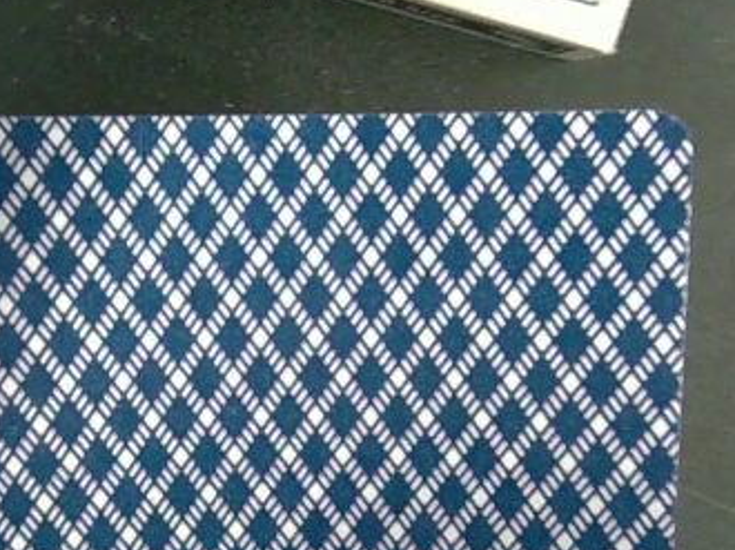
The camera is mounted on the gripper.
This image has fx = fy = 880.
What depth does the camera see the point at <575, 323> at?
2.6 inches
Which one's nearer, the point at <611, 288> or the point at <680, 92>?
the point at <611, 288>
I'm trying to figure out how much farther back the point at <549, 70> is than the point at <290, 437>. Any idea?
3.0 inches
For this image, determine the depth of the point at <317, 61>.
5.5 inches
